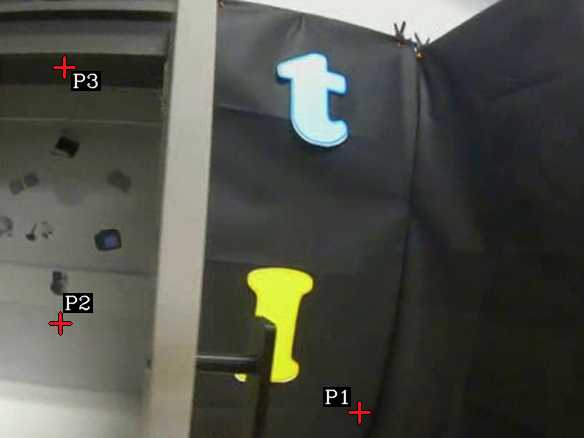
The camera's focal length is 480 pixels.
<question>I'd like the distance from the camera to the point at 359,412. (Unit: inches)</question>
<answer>approximately 46.5in</answer>
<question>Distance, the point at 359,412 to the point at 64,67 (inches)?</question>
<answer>approximately 45.1in</answer>
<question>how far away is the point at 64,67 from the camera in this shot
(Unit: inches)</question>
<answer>approximately 23.7in</answer>
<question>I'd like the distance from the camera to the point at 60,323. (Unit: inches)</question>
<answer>approximately 28.4in</answer>
